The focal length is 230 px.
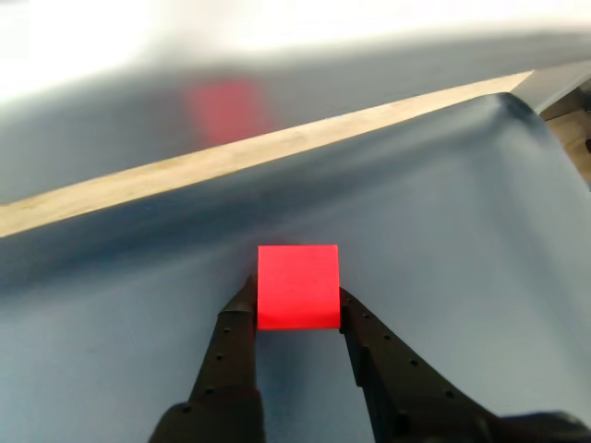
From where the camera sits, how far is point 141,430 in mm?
119

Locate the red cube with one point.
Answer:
(298,287)
